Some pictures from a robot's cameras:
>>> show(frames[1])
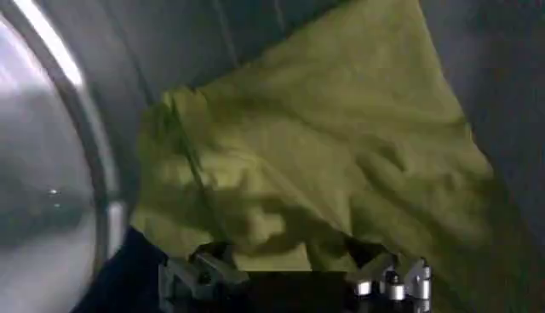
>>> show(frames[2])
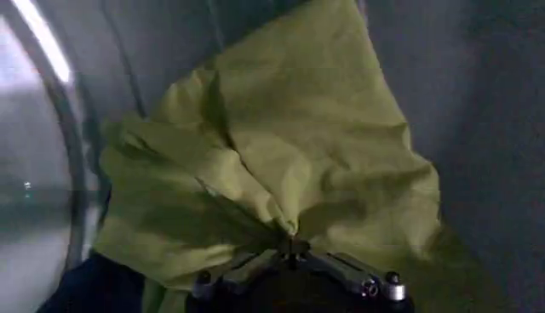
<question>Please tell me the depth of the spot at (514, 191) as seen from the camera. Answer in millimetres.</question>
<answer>About 215 millimetres</answer>
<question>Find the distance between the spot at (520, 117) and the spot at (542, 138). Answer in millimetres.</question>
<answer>About 20 millimetres</answer>
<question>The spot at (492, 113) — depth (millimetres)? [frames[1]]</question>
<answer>About 219 millimetres</answer>
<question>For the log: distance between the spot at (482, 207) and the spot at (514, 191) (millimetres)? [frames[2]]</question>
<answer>About 24 millimetres</answer>
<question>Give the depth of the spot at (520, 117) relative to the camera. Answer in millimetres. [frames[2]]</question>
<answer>About 213 millimetres</answer>
